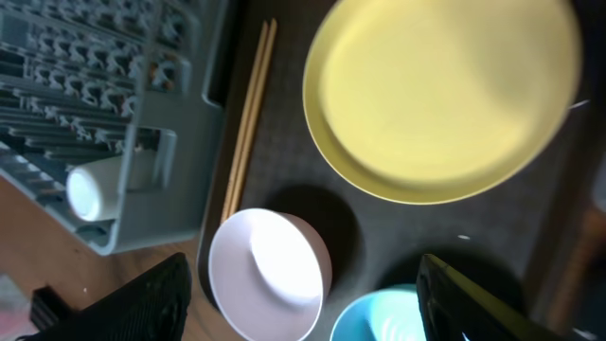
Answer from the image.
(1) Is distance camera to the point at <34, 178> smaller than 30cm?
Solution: No
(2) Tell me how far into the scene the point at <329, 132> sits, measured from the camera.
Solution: 27.5cm
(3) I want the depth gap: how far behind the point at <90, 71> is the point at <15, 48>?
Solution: 8.8cm
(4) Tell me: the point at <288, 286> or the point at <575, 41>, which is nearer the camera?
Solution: The point at <575, 41>
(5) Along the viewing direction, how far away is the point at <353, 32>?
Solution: 26.2cm
